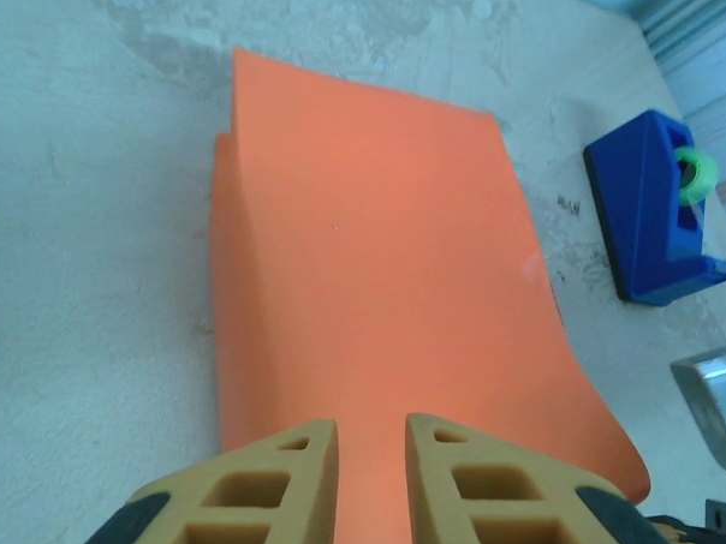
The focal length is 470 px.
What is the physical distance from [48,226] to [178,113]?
0.280 ft

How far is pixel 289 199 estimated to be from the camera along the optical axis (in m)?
0.185

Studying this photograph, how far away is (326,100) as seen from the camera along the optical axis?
0.216m

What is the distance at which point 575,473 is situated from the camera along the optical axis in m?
0.067

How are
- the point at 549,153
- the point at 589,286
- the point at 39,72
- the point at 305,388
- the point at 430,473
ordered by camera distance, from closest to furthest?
the point at 430,473, the point at 305,388, the point at 39,72, the point at 589,286, the point at 549,153

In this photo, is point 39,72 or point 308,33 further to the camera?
point 308,33

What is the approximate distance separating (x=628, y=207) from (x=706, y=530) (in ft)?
0.908

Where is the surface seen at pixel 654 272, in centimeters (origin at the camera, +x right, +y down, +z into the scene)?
(23.0, 0.0, 36.6)

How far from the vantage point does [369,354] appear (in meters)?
0.176

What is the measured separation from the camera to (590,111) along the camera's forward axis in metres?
0.470

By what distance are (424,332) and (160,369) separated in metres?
0.111

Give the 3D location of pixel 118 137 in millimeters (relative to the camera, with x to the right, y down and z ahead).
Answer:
(-115, -63, 218)

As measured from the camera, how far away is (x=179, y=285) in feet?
0.692

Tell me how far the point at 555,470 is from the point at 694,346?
450 mm

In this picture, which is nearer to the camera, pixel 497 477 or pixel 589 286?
pixel 497 477

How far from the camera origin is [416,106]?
245 mm

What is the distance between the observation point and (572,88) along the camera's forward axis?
18.36 inches

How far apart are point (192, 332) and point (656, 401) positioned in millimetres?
354

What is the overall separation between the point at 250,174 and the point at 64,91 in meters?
0.109

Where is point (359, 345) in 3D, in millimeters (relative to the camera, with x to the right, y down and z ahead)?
(-1, 27, 176)

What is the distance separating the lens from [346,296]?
181 millimetres

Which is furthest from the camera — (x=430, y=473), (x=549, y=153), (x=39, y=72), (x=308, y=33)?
(x=549, y=153)

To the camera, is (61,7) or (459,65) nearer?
(61,7)
